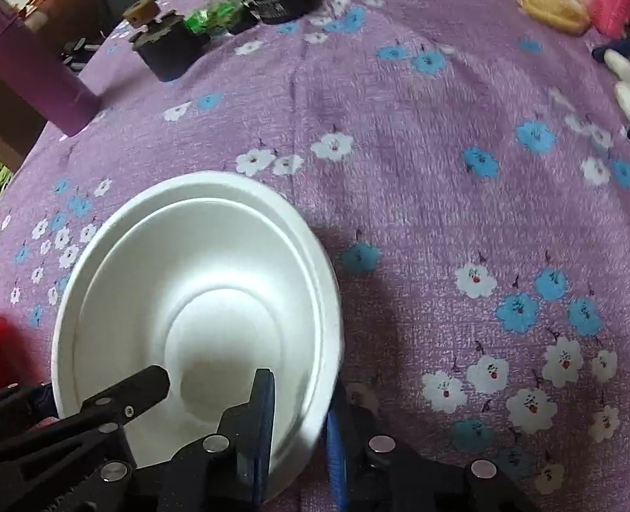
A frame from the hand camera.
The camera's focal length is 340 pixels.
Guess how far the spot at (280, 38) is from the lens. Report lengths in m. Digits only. 0.27
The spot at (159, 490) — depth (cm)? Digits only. 5
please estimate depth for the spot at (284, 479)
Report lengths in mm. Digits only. 90
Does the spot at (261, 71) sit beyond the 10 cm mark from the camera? yes
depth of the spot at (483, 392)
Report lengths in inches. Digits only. 5
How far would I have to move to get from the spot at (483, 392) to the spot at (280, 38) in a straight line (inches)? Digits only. 12
